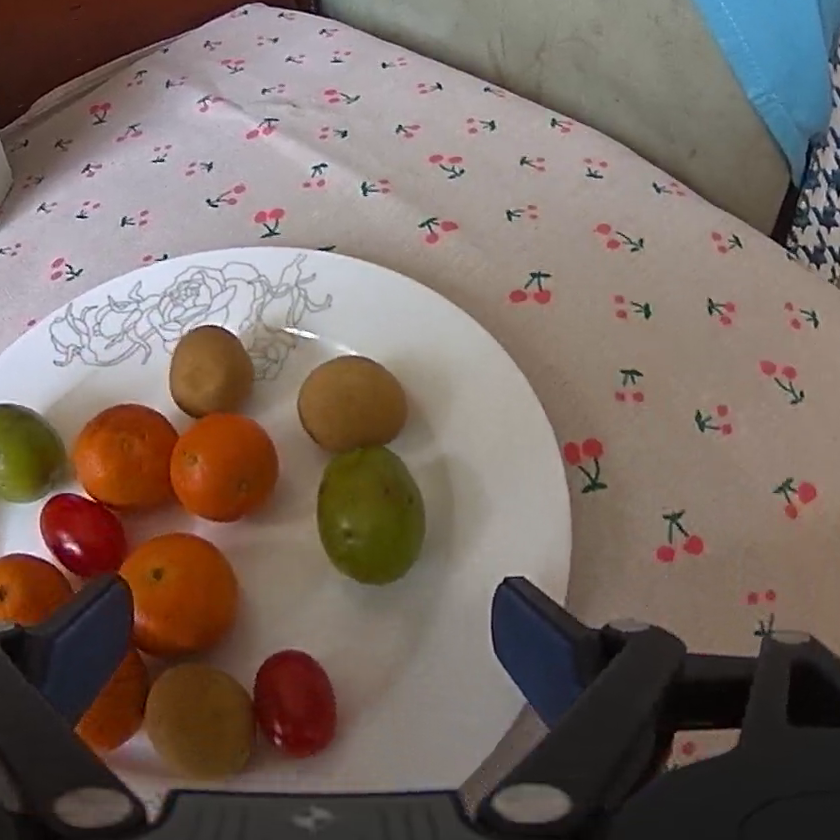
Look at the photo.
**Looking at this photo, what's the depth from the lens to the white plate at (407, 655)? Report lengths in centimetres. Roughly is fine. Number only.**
18

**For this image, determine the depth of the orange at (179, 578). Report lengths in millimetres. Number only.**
176

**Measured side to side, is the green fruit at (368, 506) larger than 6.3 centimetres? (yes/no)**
No

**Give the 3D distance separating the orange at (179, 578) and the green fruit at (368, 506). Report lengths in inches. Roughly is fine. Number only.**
2

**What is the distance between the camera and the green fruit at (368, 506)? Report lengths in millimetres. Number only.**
178

